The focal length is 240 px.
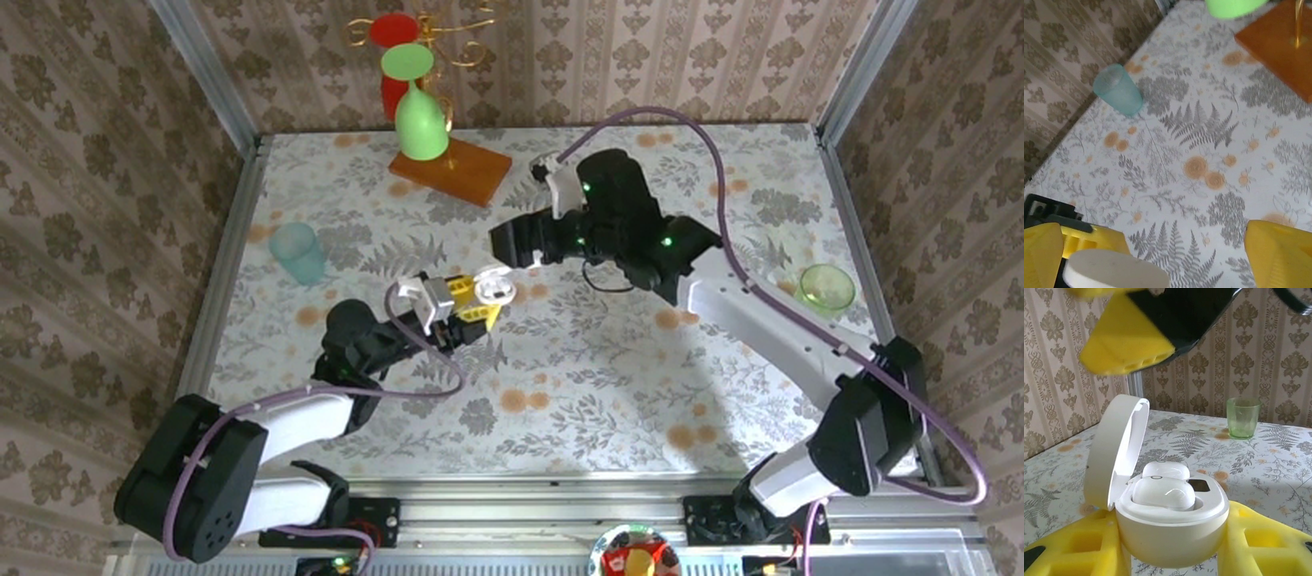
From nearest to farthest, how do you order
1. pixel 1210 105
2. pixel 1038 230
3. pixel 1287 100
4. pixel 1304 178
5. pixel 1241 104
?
1. pixel 1038 230
2. pixel 1304 178
3. pixel 1287 100
4. pixel 1241 104
5. pixel 1210 105

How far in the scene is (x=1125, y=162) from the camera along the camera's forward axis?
1.547 feet

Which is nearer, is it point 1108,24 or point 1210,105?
point 1210,105

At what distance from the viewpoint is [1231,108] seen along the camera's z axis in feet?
1.393

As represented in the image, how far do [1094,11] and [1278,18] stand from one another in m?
0.439

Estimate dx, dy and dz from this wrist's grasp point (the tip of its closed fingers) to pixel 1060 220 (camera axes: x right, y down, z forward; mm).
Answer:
(-73, 20, 73)

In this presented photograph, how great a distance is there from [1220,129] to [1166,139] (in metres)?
0.102

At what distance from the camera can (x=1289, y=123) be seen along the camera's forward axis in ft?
1.206

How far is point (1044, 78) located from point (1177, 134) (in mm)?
389

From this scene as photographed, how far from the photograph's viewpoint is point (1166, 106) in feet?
1.625

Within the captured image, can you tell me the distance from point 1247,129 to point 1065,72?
48.9 centimetres

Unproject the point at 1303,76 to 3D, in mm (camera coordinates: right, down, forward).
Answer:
(211, -106, 377)

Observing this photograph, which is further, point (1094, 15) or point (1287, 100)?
point (1094, 15)

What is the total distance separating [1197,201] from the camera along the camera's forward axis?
371 millimetres

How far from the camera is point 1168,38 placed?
60.5cm

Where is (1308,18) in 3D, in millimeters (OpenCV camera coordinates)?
(245, -218, 423)

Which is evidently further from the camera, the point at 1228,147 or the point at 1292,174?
the point at 1228,147

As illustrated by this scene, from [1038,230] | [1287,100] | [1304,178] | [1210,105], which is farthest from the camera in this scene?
[1210,105]

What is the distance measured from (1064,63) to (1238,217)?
0.553 meters

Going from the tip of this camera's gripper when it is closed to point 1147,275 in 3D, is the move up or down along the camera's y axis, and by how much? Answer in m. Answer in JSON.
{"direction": "down", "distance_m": 0.034}

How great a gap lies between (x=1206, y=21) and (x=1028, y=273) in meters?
0.620

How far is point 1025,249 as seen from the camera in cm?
6.6

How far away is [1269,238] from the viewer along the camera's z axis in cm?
7.8

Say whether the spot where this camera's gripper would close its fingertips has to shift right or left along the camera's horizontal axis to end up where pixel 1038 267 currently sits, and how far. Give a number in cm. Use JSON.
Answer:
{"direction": "left", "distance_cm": 3.6}

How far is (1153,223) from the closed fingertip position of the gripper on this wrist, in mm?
307

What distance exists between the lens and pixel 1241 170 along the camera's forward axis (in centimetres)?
36.5

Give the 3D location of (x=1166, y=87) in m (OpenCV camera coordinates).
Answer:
(-0.004, -0.126, 0.522)
